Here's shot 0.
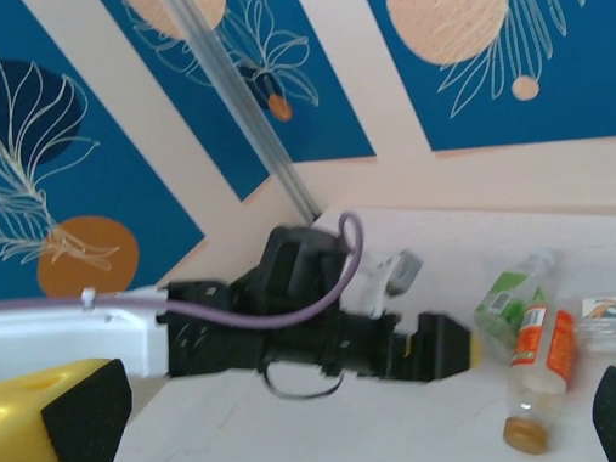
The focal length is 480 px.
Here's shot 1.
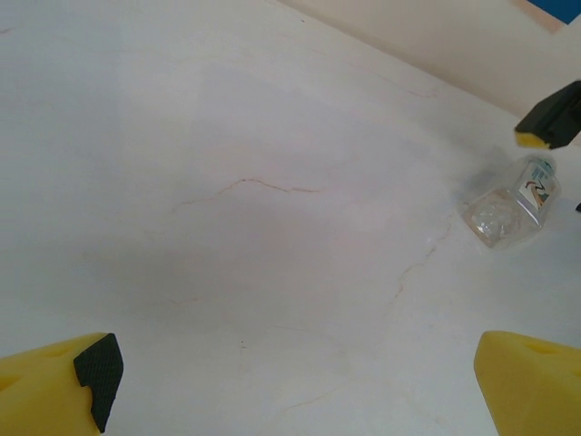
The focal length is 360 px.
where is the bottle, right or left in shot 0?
right
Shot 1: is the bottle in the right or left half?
right
